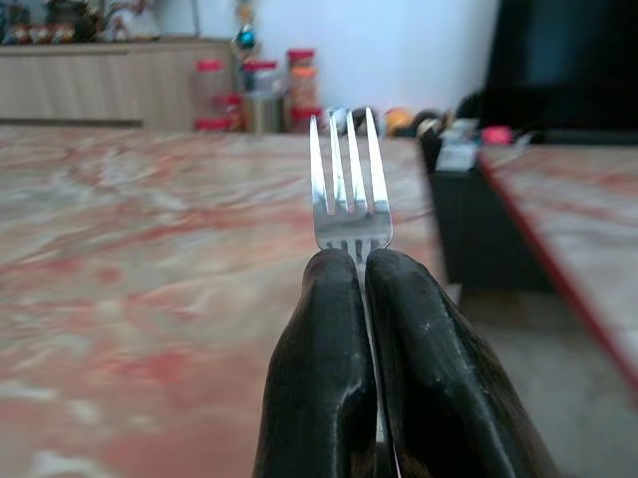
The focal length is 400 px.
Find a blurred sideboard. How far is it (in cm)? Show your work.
Position in the image: (109, 81)
Edge pixels: (115, 43), (115, 122)
Span in pixels = 122 − 43 = 79 px
Physical span ≈ 18.5 cm
Depth = focal length × physical span / span in pixels = 400 × 18.5 / 79 = 93.7 cm
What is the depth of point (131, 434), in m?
0.20
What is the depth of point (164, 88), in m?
1.04
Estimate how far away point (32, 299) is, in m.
0.30
